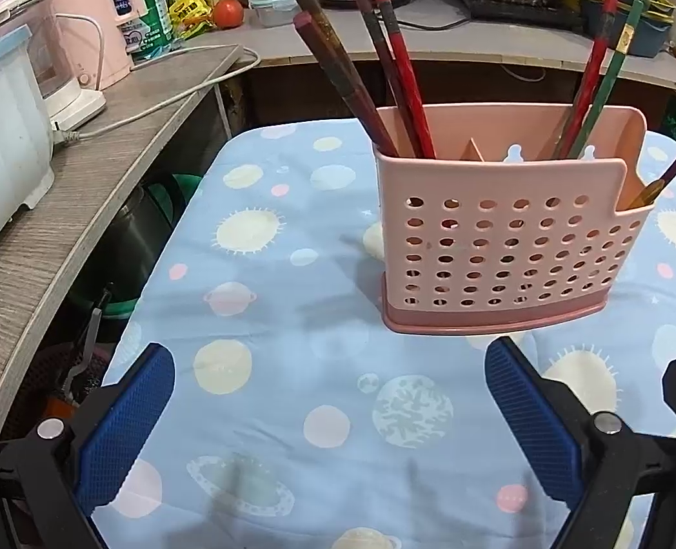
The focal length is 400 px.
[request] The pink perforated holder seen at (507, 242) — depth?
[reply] Close to 213 millimetres.
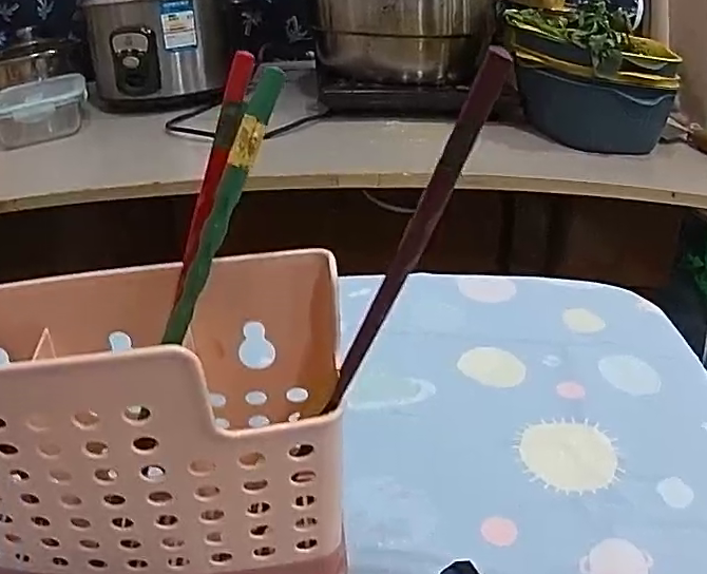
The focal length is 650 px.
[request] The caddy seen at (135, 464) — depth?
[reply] Close to 228 millimetres.
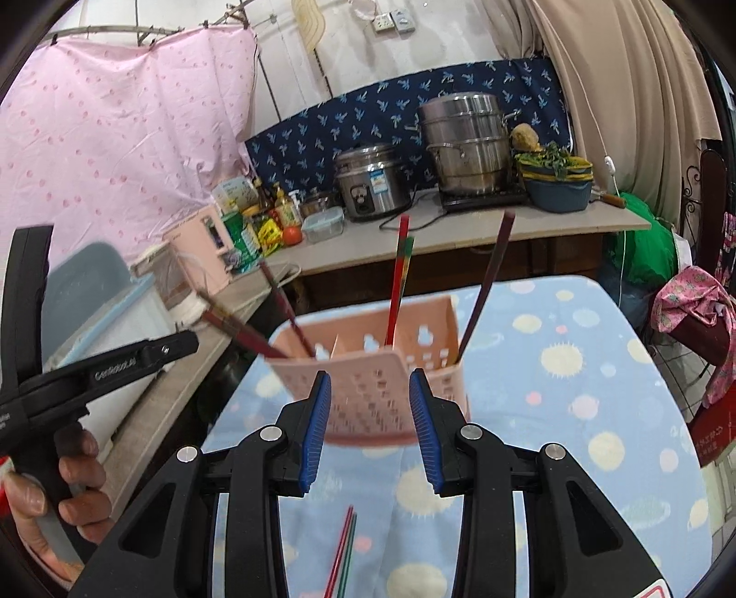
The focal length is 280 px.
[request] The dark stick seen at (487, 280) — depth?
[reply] Close to 188 millimetres.
